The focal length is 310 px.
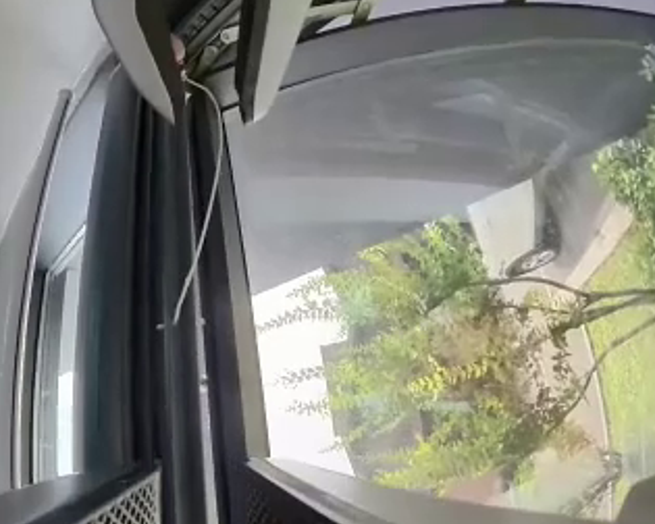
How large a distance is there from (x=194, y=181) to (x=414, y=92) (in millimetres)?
280

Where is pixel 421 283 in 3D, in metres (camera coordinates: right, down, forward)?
(0.079, 0.017, 0.277)

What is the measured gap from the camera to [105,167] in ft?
0.738

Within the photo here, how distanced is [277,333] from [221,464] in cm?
11.7

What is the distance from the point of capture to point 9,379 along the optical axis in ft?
0.486

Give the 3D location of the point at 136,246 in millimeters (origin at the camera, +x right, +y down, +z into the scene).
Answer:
(-136, -15, 199)

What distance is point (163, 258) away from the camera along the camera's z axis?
0.628 ft

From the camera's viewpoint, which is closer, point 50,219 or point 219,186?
point 219,186

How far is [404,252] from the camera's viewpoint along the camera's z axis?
0.949 ft

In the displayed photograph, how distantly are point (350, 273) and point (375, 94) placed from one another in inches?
9.13

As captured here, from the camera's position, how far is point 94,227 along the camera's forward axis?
0.646 feet

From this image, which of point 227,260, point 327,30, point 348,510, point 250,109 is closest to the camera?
point 348,510

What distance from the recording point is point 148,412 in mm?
147

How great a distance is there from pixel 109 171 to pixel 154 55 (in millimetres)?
143

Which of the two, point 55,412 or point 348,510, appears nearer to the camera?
point 348,510

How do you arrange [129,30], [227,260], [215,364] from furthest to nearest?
1. [227,260]
2. [215,364]
3. [129,30]

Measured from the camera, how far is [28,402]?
0.446 metres

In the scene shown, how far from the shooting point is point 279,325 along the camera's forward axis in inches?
10.37

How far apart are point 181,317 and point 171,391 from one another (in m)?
0.047

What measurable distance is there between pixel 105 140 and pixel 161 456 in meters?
0.281

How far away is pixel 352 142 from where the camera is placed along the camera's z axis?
34.7 cm

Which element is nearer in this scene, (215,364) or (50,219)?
(215,364)

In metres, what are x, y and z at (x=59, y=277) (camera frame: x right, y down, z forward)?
(-0.637, 0.021, 0.576)
